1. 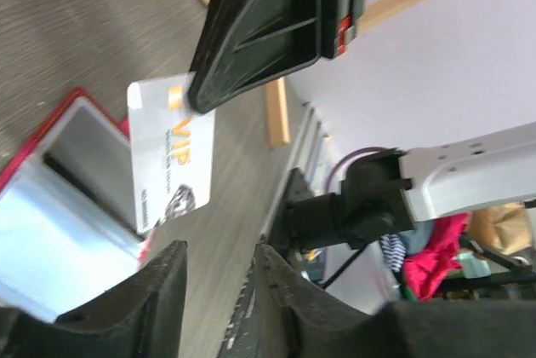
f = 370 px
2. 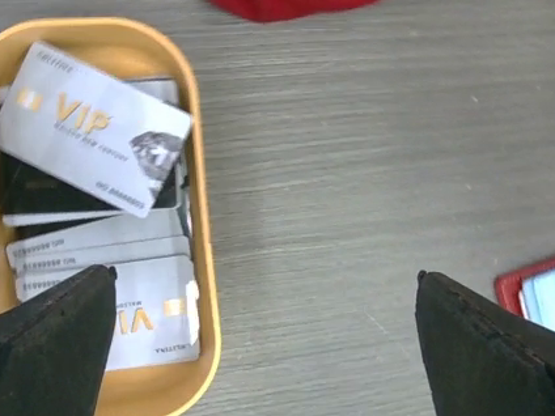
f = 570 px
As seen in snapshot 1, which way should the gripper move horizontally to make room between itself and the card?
right
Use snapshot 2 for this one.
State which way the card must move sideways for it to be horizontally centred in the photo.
right
